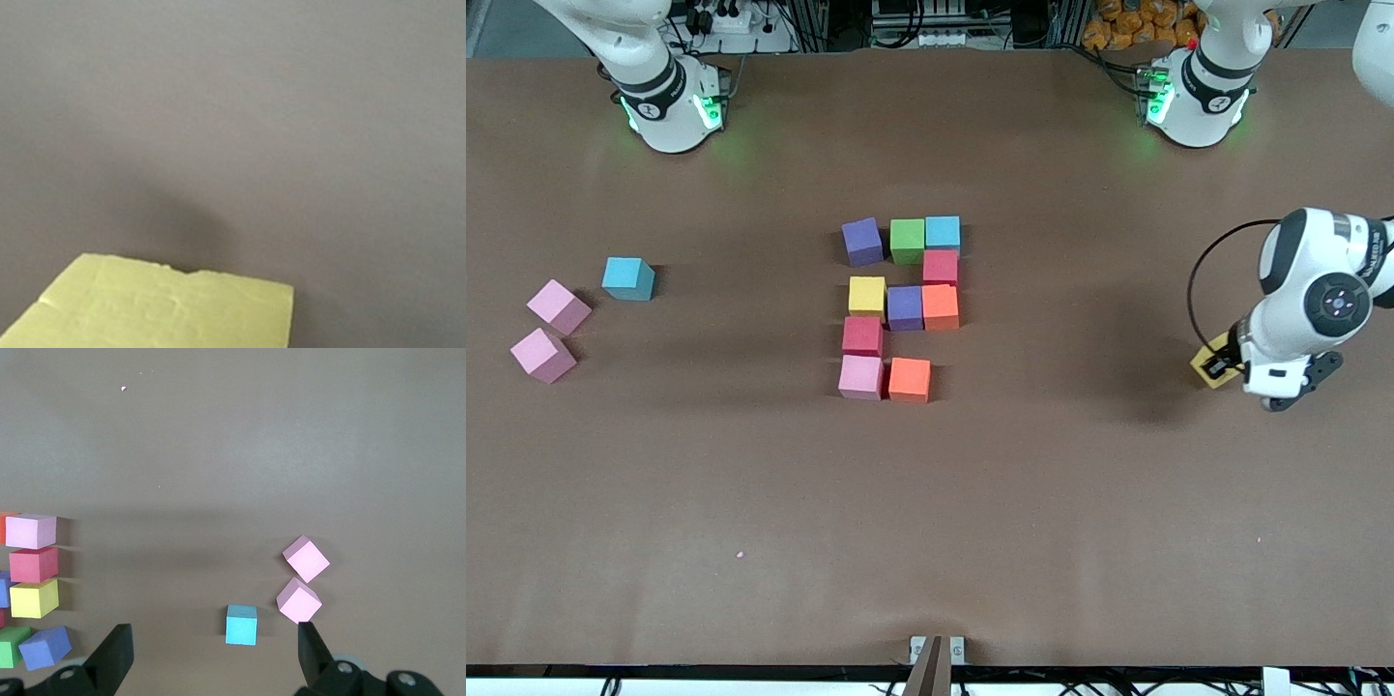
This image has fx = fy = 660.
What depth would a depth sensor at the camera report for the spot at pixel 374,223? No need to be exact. 20 centimeters
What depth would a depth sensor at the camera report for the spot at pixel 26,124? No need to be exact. 21 centimeters
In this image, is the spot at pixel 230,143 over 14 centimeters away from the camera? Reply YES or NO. YES
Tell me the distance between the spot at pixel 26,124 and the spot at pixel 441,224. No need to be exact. 13 centimeters
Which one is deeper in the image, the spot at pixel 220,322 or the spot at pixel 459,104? the spot at pixel 459,104
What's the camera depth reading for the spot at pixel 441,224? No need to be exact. 20 centimeters
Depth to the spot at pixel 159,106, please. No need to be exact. 20 centimeters
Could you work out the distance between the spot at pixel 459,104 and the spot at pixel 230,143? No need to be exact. 7 centimeters
